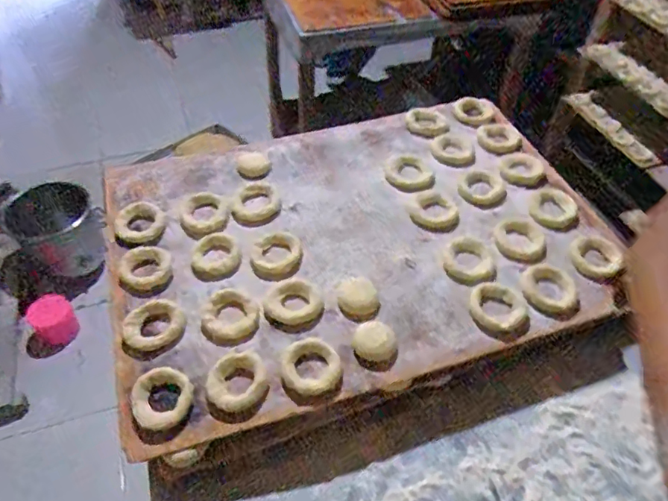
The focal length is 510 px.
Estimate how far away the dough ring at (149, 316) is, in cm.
53.7
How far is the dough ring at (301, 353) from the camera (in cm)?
51.6
